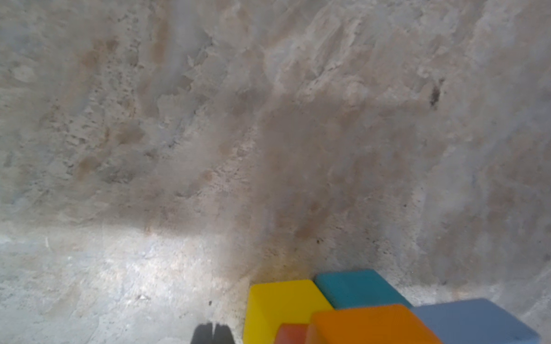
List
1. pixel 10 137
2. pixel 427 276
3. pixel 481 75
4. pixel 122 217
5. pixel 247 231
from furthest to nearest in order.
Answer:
pixel 427 276 → pixel 481 75 → pixel 247 231 → pixel 122 217 → pixel 10 137

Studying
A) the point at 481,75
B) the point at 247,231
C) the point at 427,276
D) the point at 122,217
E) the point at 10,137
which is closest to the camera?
the point at 10,137

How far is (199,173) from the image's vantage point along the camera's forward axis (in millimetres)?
110

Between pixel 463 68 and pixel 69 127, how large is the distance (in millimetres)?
149

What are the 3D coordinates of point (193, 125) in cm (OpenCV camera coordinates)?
(-2.9, -1.5, 10.4)

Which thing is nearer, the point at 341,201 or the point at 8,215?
the point at 8,215

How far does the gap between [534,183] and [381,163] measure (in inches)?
3.47

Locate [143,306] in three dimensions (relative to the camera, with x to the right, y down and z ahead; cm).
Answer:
(-5.3, 5.0, 11.7)

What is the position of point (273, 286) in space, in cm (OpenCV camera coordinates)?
(-0.3, 4.5, 13.5)

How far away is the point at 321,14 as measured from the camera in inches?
4.33

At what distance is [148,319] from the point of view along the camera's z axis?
0.394 feet

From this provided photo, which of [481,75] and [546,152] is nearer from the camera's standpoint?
[481,75]

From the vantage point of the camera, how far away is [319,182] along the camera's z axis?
13.2 cm

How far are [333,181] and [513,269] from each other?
0.126 m

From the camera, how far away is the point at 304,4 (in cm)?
10.6

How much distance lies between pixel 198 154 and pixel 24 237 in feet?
0.213

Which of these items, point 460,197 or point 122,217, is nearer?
point 122,217

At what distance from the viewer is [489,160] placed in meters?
0.163

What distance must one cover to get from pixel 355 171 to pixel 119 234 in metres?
0.095

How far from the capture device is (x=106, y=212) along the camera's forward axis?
3.95 inches

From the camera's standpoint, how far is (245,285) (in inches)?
5.25

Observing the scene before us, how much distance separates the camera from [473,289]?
19.1 cm

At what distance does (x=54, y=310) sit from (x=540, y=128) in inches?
8.59
